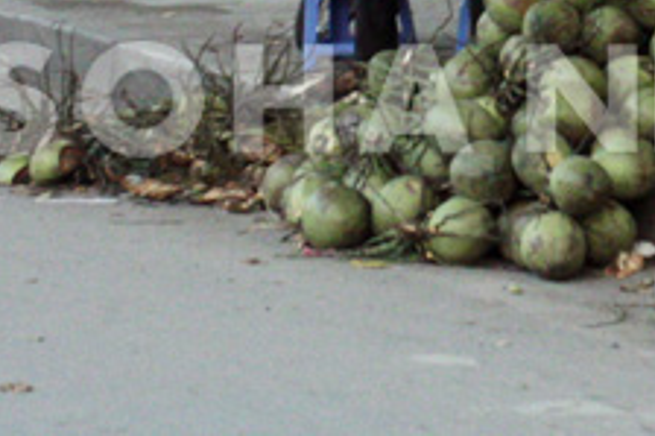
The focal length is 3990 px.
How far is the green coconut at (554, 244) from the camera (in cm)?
897.8
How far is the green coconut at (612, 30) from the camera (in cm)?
965.9
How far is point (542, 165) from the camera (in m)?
9.214
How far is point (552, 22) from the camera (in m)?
9.625
